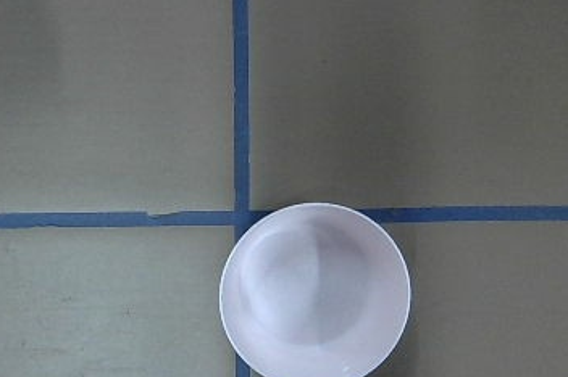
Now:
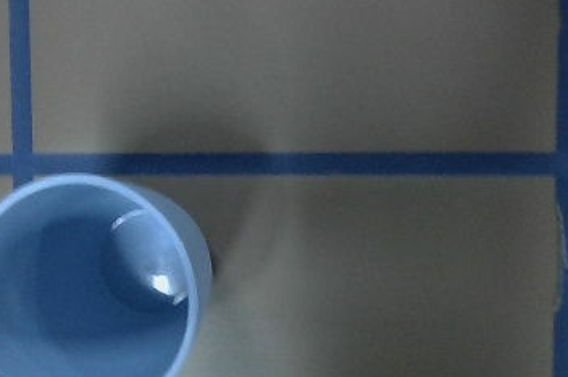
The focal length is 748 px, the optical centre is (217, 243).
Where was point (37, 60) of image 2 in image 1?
out of view
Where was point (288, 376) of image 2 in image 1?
[59, 0]
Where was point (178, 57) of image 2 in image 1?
out of view
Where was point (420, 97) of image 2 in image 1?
out of view
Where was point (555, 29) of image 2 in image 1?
out of view
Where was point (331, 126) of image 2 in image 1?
out of view
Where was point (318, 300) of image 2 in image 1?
out of view
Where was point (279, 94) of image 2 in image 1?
out of view
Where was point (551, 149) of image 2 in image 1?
out of view
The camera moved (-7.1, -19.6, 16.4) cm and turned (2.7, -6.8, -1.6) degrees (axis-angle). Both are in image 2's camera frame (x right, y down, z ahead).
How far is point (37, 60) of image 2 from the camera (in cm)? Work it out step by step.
Same point in image 1: out of view, so can't triangulate
Depth by eye: about 33.9 cm
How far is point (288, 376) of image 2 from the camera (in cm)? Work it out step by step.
Same point in image 1: (59, 0)
Lens distortion: small
Without the rotation = (59, 0) rotated by (-2.7, 6.8, 1.6) degrees = (158, 39)
Shift in y = 39 - 376 = -337 px
Pixels from centre = 39 - 243 = -204 px
Depth = (focal length * move down - pixels from centre * move ahead) / shift = (748 * (-19.6) - (-204) * 16.4) / (-337) = (-14660.8 - (-3345.6)) / (-337) = -11315.2 / (-337) = 33.6 cm
